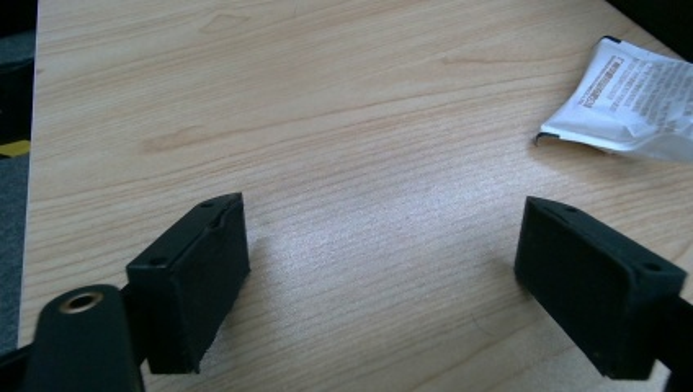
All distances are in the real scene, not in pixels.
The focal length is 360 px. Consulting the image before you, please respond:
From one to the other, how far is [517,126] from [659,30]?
0.09 meters

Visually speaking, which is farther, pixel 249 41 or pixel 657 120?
pixel 249 41

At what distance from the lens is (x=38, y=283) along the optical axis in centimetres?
9.8

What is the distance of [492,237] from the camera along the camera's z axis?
105mm

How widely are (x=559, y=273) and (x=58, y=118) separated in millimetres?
164

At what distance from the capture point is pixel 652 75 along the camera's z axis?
125 millimetres

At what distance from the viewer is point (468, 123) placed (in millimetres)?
125

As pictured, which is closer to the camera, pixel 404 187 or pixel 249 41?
pixel 404 187

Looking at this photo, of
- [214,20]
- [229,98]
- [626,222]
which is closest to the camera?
[626,222]

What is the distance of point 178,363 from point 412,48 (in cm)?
13.4

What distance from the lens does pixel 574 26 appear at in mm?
151

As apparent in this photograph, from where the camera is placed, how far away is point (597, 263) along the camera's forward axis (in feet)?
0.21

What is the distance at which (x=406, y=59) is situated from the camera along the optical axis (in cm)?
14.1

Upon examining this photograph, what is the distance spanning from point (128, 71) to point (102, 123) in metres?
0.03

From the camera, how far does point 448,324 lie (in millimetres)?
93

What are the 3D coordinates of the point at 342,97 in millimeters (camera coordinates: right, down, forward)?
(-2, -37, 131)

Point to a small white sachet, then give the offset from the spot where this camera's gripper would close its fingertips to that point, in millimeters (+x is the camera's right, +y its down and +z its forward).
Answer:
[631,102], offset (86, -39, 5)

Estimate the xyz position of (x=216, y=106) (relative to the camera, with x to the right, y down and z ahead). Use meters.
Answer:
(-0.047, -0.033, 0.129)
